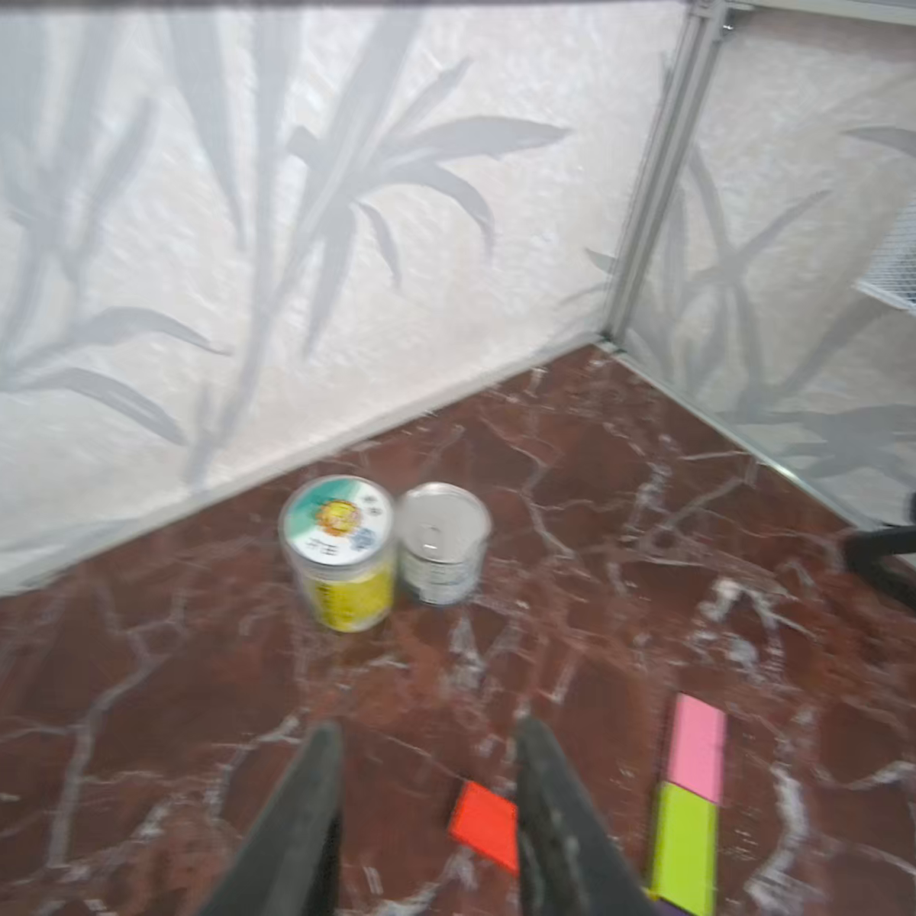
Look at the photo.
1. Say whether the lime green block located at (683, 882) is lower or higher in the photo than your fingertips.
The lime green block located at (683, 882) is lower in the photo.
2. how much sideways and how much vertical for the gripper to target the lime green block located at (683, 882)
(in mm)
The in-plane displacement between the gripper axis and the lime green block located at (683, 882) amounts to 153 millimeters to the right and 261 millimeters down.
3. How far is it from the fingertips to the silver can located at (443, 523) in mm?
The silver can located at (443, 523) sits 319 millimeters from the gripper's fingertips.
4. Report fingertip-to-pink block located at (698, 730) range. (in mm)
The gap between the jaw tips and the pink block located at (698, 730) is about 355 millimeters.
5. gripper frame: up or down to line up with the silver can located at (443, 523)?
To aim directly at the silver can located at (443, 523), the end effector must shift, in its own frame, down.
